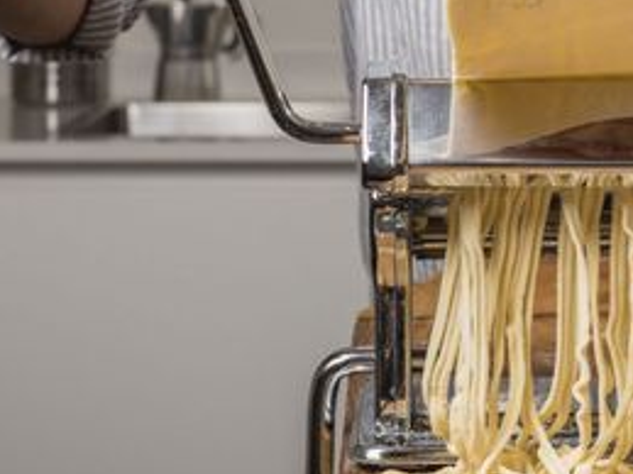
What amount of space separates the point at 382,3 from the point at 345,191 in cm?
78

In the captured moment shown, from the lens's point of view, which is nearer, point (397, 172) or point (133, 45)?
point (397, 172)

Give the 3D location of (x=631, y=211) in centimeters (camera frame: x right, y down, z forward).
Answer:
(14, -1, 86)

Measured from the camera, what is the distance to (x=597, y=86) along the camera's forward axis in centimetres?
80

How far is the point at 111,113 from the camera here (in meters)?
2.53

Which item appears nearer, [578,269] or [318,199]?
[578,269]

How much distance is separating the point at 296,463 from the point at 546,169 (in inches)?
52.7

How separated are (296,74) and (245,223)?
615 mm

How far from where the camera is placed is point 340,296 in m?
2.11

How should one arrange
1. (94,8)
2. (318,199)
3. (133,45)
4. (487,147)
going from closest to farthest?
(487,147), (94,8), (318,199), (133,45)

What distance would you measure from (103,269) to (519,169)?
4.44 ft

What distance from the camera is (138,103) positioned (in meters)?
2.56

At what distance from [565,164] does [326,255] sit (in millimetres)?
1303

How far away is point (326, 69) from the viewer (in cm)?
269

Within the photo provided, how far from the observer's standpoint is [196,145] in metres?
2.12

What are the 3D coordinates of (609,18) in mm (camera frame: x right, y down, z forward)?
(116, -86, 768)

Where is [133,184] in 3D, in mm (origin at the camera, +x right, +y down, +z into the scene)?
(-193, -56, 2118)

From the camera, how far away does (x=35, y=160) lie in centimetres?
213

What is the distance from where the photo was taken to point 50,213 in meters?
2.13

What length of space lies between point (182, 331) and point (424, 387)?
1242 mm

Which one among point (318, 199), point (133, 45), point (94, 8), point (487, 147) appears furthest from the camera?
point (133, 45)

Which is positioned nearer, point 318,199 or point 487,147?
point 487,147

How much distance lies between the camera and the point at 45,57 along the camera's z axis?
128 centimetres
